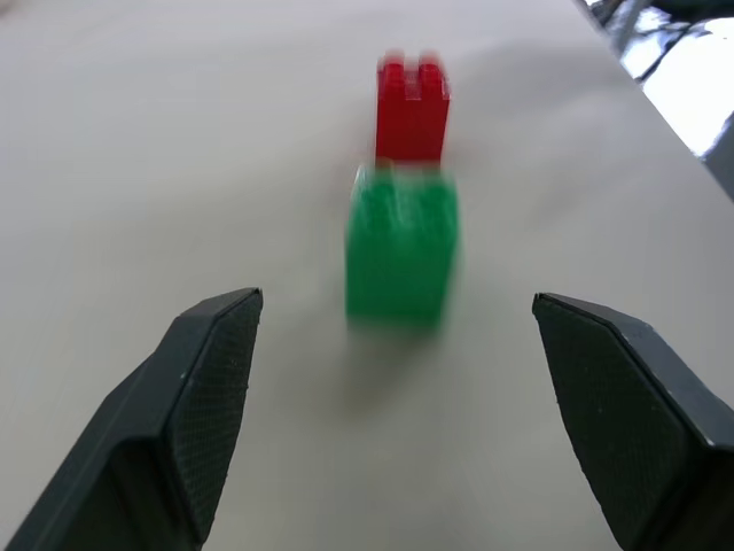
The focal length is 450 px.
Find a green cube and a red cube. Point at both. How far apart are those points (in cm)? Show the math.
Green cube: pixel (403, 258), depth ≈ 14.2 cm
Red cube: pixel (412, 111), depth ≈ 20.8 cm
Difference in the image plane ≈ 7.1 cm
Depth difference = 20.8 - 14.2 = 6.6 cm
Straight-line distance = sqrt(difference in the image plane^2 + depth difference^2) = sqrt(7.1^2 + 6.6^2) = 9.7 cm
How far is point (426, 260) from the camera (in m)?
0.141
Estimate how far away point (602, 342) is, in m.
0.075
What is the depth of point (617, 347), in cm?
7.2
